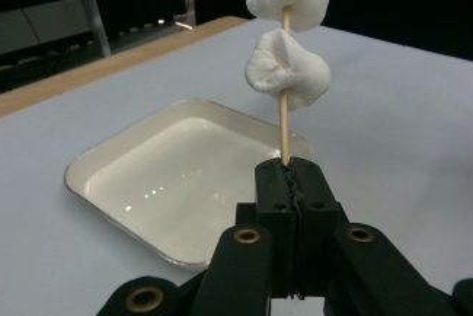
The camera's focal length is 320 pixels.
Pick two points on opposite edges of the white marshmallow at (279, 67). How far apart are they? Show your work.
Physical span ≈ 3.1 cm
Endpoints: (255, 50), (319, 96)
Apparent span = √((319 − 255)² + (96 − 50)²) = 79 px
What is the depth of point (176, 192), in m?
0.24
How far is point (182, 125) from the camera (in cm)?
30.7
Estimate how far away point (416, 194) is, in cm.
24.9
